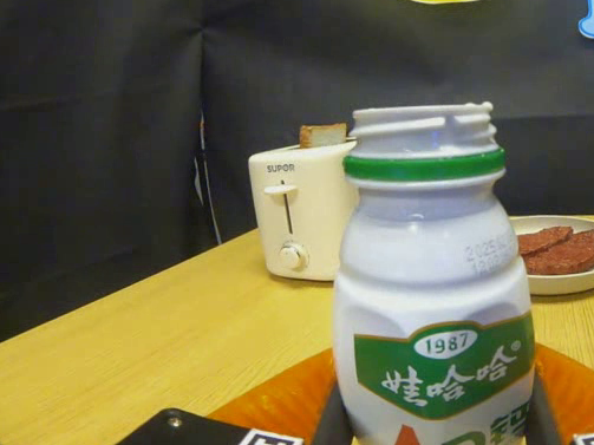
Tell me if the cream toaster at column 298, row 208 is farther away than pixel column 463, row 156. Yes.
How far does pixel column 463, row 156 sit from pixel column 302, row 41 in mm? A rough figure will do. 745 mm.
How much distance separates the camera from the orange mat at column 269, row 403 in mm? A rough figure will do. 107 mm.
